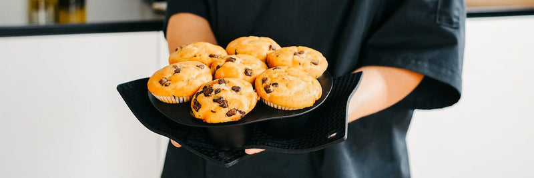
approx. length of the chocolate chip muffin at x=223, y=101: 76 millimetres
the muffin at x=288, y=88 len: 79 millimetres
